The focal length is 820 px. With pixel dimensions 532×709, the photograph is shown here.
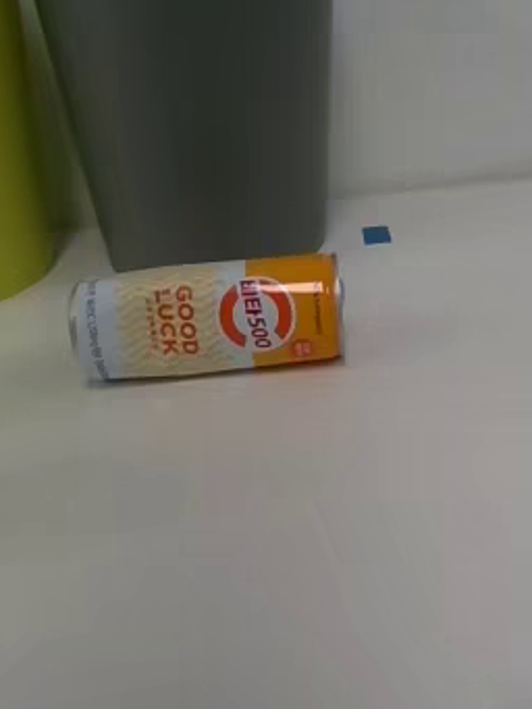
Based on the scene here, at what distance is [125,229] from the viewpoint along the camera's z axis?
1.759ft

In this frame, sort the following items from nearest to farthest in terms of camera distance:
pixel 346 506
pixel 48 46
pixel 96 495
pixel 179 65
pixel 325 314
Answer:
1. pixel 346 506
2. pixel 96 495
3. pixel 325 314
4. pixel 179 65
5. pixel 48 46

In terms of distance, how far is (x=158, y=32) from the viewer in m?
0.45

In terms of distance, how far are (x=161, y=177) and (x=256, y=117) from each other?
6.9cm

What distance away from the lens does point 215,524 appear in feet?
1.01

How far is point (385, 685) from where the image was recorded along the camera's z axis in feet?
0.76

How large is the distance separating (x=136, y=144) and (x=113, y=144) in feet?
0.06

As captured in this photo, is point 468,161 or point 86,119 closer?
point 86,119

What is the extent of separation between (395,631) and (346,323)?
232mm

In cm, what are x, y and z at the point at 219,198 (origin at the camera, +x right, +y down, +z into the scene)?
(-2.9, -9.7, 50.9)

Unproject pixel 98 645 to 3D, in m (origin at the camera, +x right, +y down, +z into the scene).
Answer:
(-0.053, 0.093, 0.259)

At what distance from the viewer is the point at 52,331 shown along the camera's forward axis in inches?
19.39

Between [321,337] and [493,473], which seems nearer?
[493,473]

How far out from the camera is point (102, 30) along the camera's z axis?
460 mm

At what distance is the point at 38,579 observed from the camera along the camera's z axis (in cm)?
29.0

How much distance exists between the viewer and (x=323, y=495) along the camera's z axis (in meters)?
0.32

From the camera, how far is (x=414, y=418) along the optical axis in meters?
0.36

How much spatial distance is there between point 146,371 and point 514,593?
215mm

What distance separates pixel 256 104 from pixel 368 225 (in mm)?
153

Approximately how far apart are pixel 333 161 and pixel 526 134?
0.16 meters

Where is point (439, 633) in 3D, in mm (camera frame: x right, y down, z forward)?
(53, 85, 247)

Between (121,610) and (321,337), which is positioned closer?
(121,610)

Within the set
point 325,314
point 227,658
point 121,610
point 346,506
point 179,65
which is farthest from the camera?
point 179,65
